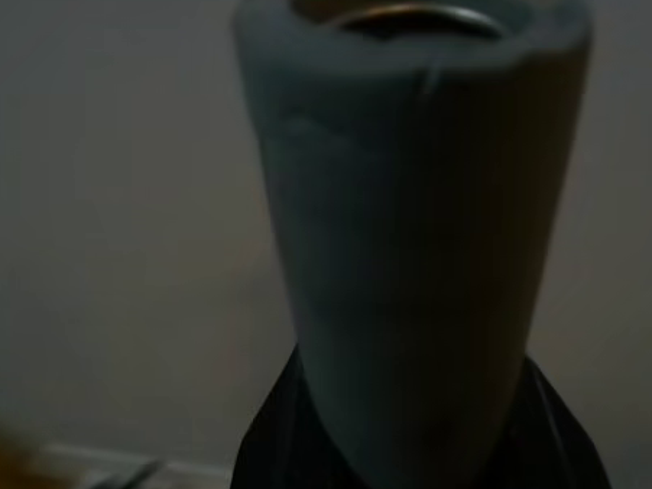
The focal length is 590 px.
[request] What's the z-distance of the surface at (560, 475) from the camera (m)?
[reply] around 0.062 meters
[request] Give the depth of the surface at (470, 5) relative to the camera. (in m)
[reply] around 0.063 meters
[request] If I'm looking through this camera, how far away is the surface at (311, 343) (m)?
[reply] around 0.064 meters
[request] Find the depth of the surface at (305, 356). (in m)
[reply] around 0.067 meters
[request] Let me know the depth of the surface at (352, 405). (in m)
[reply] around 0.061 meters
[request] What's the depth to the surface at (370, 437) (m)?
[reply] around 0.062 meters
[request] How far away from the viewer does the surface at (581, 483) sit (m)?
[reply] around 0.063 meters
